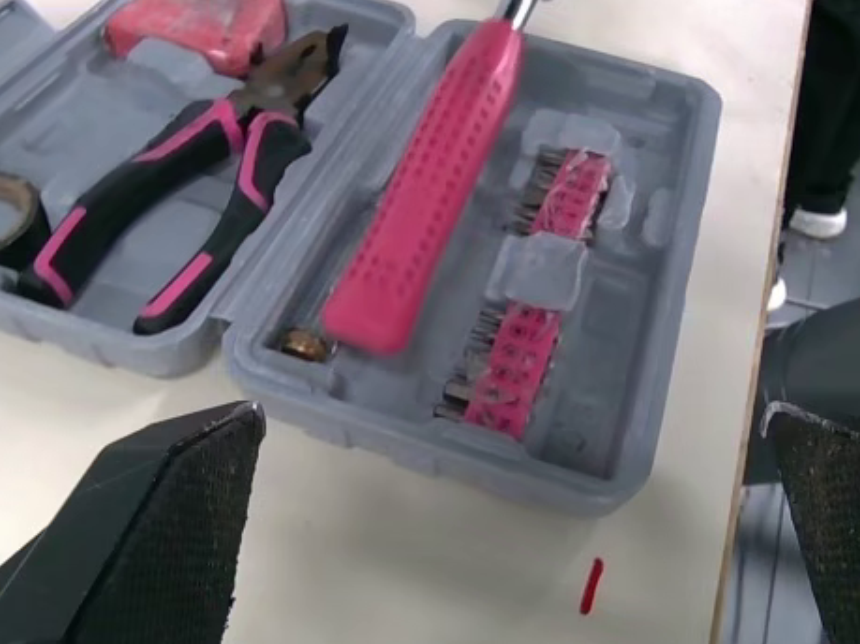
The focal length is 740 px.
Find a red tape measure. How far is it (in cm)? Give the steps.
Location: (199, 12)
Opposite edges: (127, 3), (287, 31)
Apparent span = √((287 − 127)² + (31 − 3)²) = 162 px
Physical span ≈ 6.4 cm
Distance = focal length × physical span ÷ apparent span = 740 × 6.4 ÷ 162 = 29.2 cm
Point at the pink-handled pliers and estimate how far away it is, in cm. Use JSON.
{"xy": [169, 171], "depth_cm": 24.6}
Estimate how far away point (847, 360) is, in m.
0.411
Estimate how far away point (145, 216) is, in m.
0.240
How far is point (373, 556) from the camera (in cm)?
18.8
